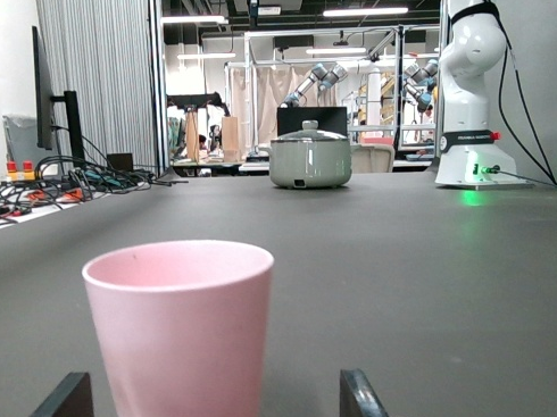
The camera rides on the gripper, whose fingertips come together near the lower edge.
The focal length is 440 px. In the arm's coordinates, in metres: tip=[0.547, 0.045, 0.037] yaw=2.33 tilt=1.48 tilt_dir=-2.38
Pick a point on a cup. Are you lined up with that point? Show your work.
Cup: pixel (179, 351)
Spot straight below the gripper: (219, 401)
Error right in the picture ~ -0.013 m
Error up in the picture ~ -0.007 m (as if seen from straight overhead; perspective puts the point's pixel above the landing spot)
Picture right, in the arm's axes = (cos(yaw), sin(yaw)) = (cos(2.33), sin(2.33)) = (-0.688, 0.725)
Picture up, in the arm's axes = (-sin(yaw), cos(yaw)) = (-0.725, -0.688)
Move = error right * picture right + error up * picture up = -0.013 * (-0.688, 0.725) + (-0.007) * (-0.725, -0.688) = (0.014, -0.005) m
New position = tip + move = (0.547, 0.045) + (0.014, -0.005) = (0.561, 0.040) m
Distance to move = sqrt(0.014**2 + (-0.005)**2) = 0.015 m
Lined up (within 0.02 m)? 0.015 < 0.02, so yes
